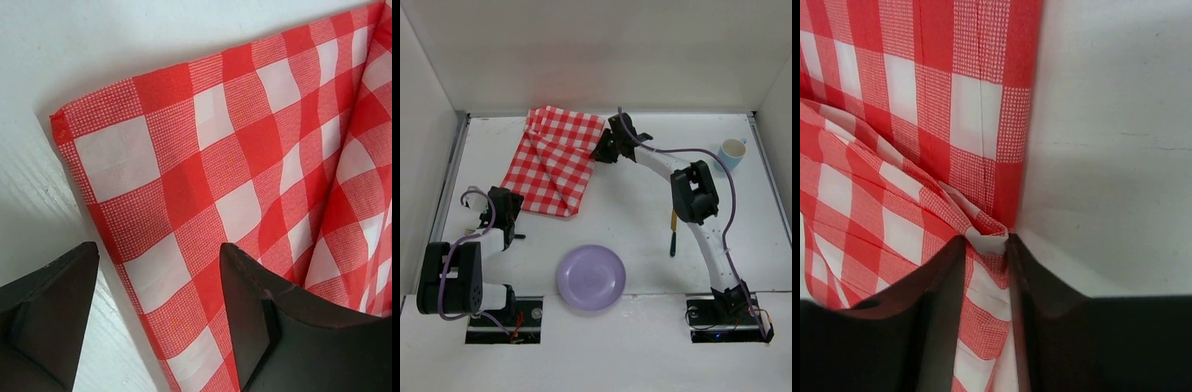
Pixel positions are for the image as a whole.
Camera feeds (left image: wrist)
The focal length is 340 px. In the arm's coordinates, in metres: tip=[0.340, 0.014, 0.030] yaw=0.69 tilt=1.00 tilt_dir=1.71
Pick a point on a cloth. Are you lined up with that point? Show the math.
Cloth: at (243, 148)
Where the gripper would land if it went straight down: (149, 246)
Gap right in the picture ≈ 0.070 m
Gap up in the picture ≈ 0.049 m
Picture right, in the arm's axes = (cos(yaw), sin(yaw)) = (cos(0.69), sin(0.69)) = (0.771, 0.637)
Picture up, in the arm's axes = (-sin(yaw), cos(yaw)) = (-0.637, 0.771)
Move = gap right × picture right + gap up × picture up = 0.070 × (0.771, 0.637) + 0.049 × (-0.637, 0.771) = (0.023, 0.082) m
Target = tip + move = (0.340, 0.014) + (0.023, 0.082) = (0.363, 0.096) m
Distance to move = √(0.023² + 0.082²) = 0.085 m
Lined up (within 0.02 m)? 0.085 ≥ 0.02, so no
